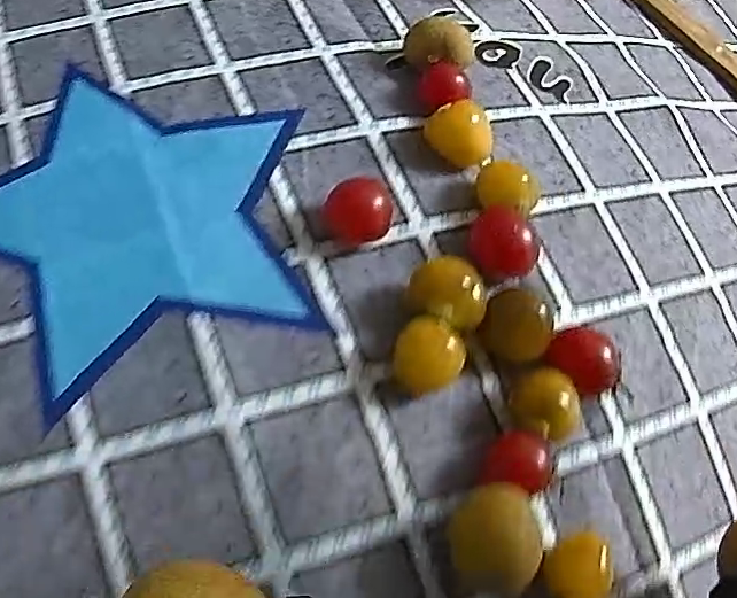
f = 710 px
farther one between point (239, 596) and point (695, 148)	point (695, 148)
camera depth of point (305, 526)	17.2 centimetres
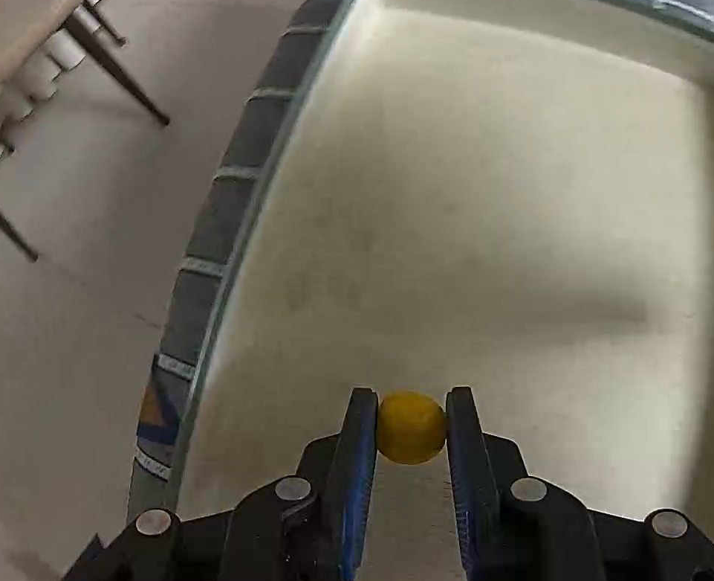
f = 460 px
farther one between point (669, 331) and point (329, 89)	point (329, 89)
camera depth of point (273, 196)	14.7 centimetres
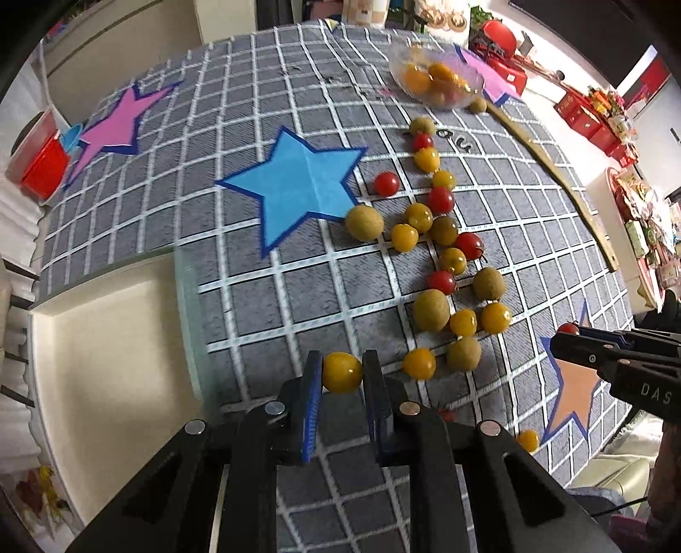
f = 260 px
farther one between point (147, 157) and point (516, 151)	point (516, 151)
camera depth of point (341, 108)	22.2 centimetres
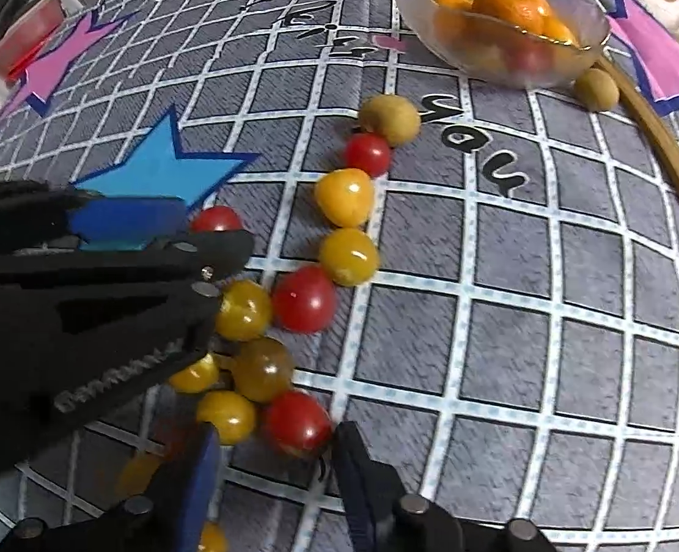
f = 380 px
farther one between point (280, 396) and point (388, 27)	point (388, 27)
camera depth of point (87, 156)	19.8 centimetres
